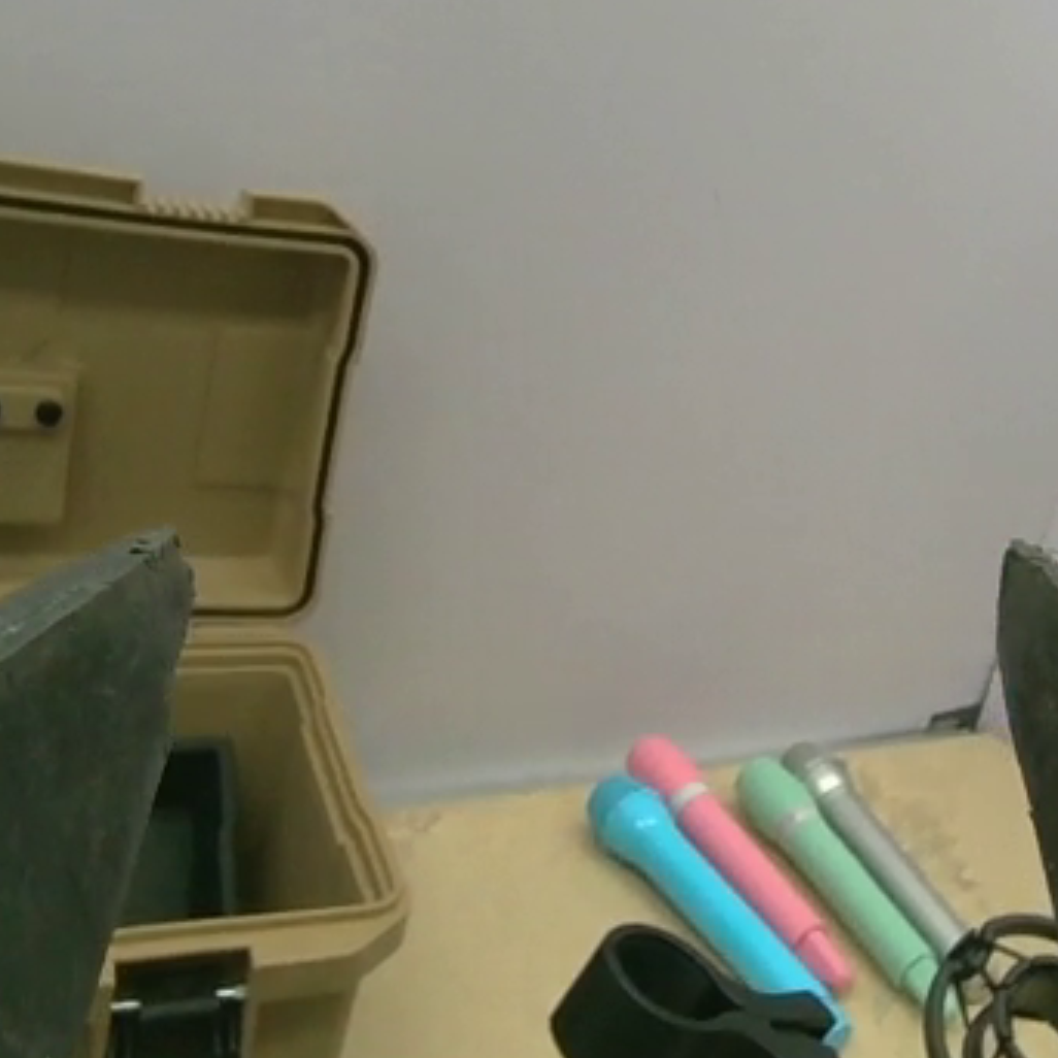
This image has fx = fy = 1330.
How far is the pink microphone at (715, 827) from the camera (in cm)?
92.5
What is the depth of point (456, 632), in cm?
90.3
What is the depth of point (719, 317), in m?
0.911
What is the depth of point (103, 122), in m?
0.675
